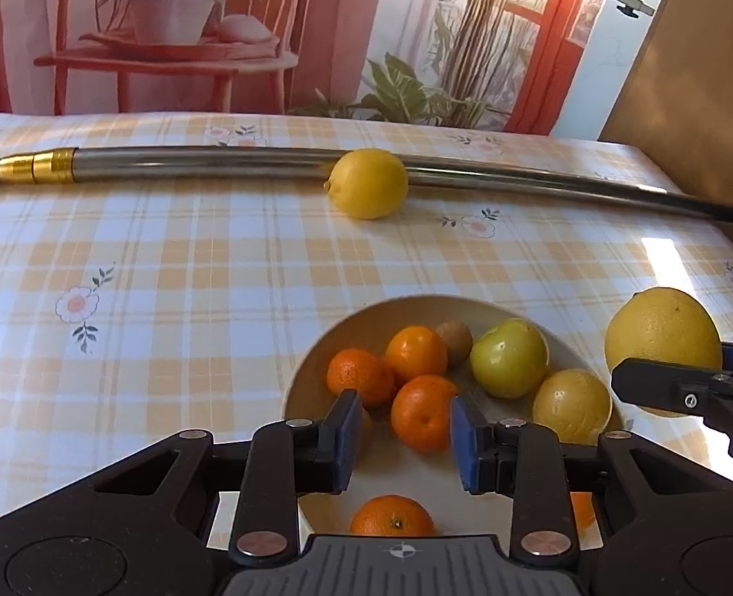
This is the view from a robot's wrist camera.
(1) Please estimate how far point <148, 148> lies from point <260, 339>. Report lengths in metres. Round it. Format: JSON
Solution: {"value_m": 0.20}
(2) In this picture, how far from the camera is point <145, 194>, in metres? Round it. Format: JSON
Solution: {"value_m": 0.36}
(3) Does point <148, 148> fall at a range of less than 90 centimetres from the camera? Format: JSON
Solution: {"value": true}
